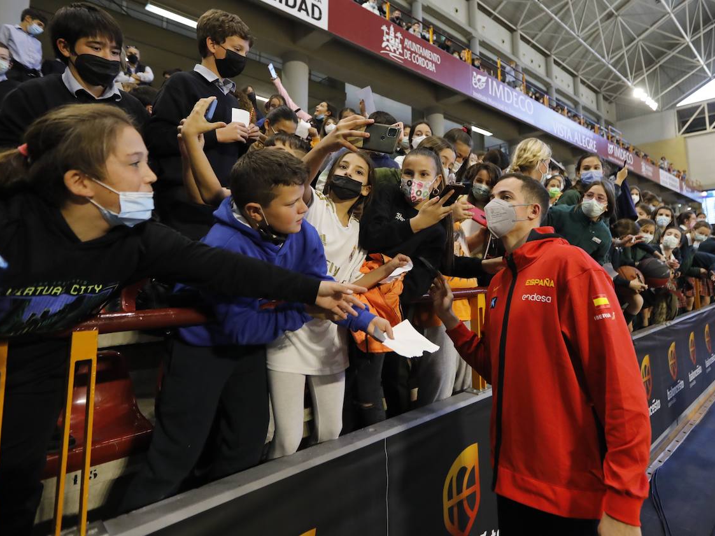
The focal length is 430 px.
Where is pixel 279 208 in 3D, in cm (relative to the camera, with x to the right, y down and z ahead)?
(-26, -20, 143)

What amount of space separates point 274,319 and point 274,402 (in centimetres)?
35

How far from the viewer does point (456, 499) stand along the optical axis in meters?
1.98

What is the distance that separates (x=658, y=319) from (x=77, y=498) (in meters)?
5.31

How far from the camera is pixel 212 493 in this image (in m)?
1.18

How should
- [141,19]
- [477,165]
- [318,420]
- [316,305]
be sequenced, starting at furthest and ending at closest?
[141,19] → [477,165] → [318,420] → [316,305]

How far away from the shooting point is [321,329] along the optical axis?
1.70 metres

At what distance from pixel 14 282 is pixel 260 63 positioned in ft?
39.3

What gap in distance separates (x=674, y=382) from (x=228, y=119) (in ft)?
15.6

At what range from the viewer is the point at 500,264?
235 centimetres

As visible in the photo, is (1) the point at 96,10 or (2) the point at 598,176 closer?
(1) the point at 96,10

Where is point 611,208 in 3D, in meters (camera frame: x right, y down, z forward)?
(1.92, -0.45, 3.24)

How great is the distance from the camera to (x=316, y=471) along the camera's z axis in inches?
55.0

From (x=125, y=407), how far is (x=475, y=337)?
1.42m

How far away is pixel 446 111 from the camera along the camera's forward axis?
12897 millimetres

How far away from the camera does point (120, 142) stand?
1.05 metres

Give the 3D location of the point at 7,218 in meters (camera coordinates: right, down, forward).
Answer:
(-0.75, -0.11, 0.93)

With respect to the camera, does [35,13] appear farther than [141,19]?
No

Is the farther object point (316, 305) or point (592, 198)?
point (592, 198)

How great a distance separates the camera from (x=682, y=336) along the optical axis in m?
4.49

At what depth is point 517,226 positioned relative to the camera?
176 cm

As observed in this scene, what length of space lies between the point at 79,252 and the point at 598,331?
1.48 m

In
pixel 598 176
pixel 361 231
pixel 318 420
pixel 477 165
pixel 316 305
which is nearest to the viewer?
pixel 316 305
